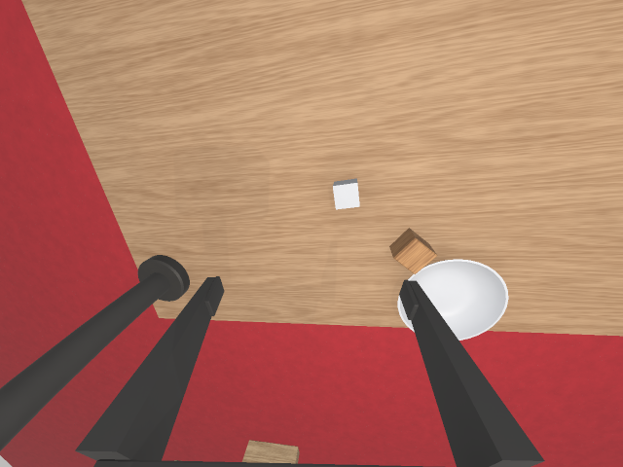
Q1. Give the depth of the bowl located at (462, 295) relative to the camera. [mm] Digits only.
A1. 358

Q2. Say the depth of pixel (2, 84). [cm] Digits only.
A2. 107.2

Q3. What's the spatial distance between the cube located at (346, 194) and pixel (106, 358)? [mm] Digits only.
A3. 2408

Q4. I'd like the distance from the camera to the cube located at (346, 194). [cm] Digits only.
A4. 29.9

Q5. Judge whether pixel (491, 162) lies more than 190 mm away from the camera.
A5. yes

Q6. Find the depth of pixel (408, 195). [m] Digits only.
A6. 0.318

